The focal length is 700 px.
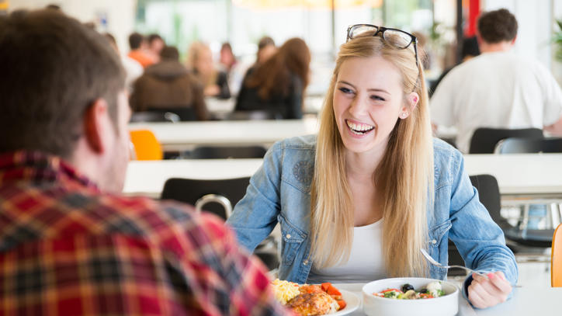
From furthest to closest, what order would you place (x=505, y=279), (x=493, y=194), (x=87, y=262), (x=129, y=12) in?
(x=129, y=12), (x=493, y=194), (x=505, y=279), (x=87, y=262)

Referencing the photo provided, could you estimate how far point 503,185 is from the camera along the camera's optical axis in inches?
102

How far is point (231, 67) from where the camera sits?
11648mm

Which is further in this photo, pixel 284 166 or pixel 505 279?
pixel 284 166

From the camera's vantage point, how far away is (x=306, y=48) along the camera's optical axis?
19.6 ft

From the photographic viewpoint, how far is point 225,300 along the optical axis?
72 cm

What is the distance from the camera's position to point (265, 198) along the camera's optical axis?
1834 millimetres

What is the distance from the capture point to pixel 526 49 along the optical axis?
319 inches

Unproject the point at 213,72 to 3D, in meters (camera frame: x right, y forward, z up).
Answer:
(-0.88, 9.06, 1.10)

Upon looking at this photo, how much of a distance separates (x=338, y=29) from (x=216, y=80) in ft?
19.6

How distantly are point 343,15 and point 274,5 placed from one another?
13.1ft

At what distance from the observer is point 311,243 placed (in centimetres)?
180

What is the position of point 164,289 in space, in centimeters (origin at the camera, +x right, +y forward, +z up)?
(-11, 68, -13)

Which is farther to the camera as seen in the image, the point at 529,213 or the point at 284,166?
the point at 529,213

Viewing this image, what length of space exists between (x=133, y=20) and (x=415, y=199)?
44.7 feet

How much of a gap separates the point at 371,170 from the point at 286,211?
0.84 feet

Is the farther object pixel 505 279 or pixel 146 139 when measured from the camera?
pixel 146 139

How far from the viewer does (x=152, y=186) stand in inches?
108

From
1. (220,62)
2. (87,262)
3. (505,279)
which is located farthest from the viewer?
(220,62)

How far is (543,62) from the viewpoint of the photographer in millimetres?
7910

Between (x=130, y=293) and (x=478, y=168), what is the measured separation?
2.48 meters

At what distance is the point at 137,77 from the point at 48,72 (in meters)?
6.11

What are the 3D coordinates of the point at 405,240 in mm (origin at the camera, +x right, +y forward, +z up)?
(306, 1720, -202)
